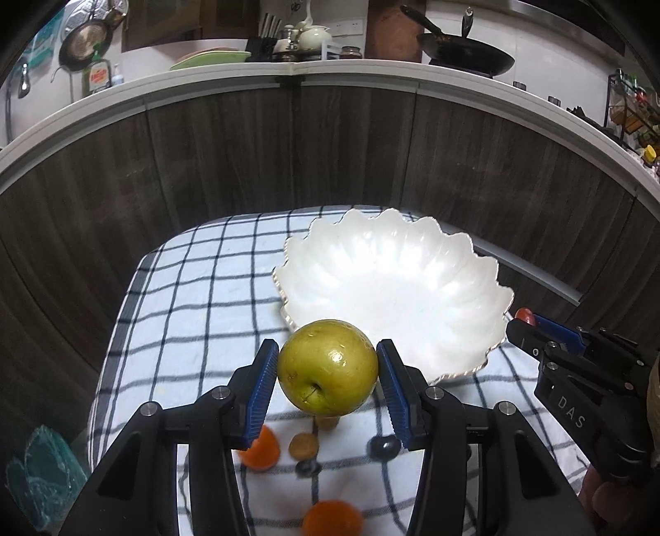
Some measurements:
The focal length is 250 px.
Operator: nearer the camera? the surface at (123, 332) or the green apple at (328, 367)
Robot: The green apple at (328, 367).
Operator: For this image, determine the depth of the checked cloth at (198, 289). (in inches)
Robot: ~13 in.
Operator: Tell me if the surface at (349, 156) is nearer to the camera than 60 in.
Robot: Yep.
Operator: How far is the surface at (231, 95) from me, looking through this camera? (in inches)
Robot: ~19 in.
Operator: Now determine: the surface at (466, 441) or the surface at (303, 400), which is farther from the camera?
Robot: The surface at (303, 400).
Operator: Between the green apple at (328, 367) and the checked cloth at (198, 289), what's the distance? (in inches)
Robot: ~12 in.
